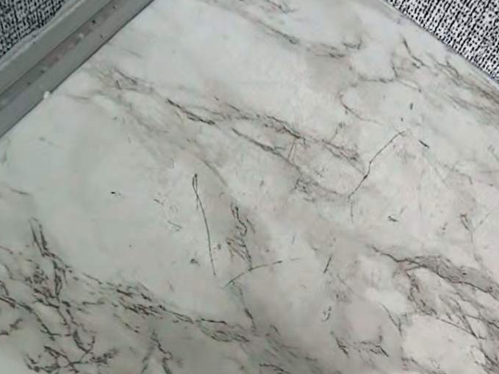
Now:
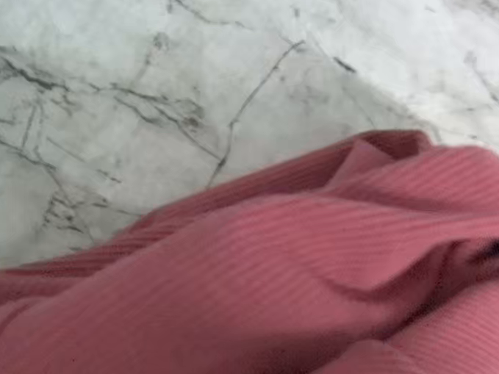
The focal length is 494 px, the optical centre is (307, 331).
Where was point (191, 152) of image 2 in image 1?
[352, 170]
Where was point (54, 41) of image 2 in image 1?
[300, 121]
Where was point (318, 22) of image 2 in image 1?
[412, 124]
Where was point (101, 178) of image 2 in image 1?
[316, 174]
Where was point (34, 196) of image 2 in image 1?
[291, 177]
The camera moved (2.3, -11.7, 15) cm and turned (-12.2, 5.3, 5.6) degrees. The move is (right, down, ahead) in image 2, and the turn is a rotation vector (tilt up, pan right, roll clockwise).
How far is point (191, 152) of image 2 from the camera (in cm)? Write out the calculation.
Same point in image 1: (352, 170)
Lens distortion: small, but non-square pixels can throw off triangulation
Depth by eye ~ 14.9 cm
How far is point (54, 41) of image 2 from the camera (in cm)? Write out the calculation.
Same point in image 1: (300, 121)
Lens distortion: small, but non-square pixels can throw off triangulation
Depth by eye ~ 14.0 cm
